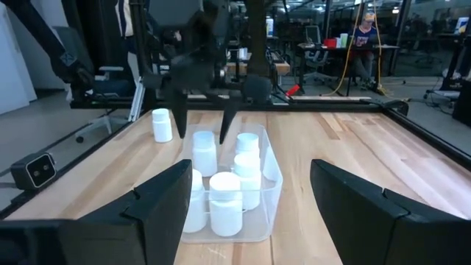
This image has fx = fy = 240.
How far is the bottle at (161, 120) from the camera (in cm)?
53.6
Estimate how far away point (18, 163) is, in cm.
34.9
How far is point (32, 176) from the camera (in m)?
0.358
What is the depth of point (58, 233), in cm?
3.5
